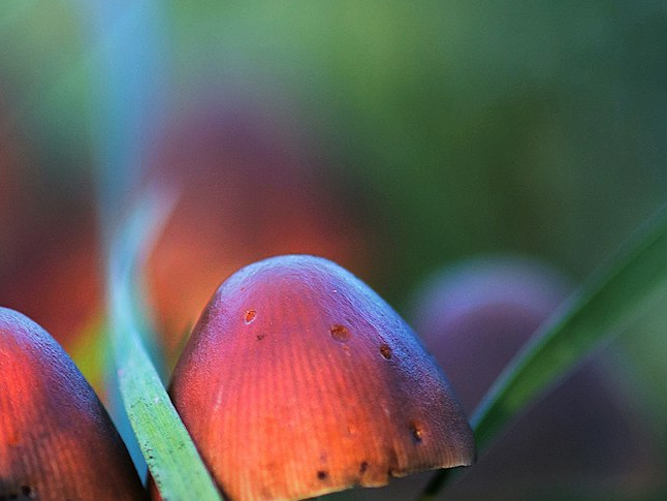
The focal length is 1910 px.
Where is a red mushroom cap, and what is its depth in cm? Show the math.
Position in the image: (311, 387)
Opposite edges: (181, 356), (469, 431)
Size in pixels = sqrt((469 - 181)^2 + (431 - 356)^2) = 298 px
Physical size: about 2.1 cm
Distance from the camera = focal length * physical size / size in pixels = 1910 * 2.1 / 298 = 13.5 cm
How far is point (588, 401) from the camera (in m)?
0.218
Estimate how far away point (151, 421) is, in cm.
13.0
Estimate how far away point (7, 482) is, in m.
0.130
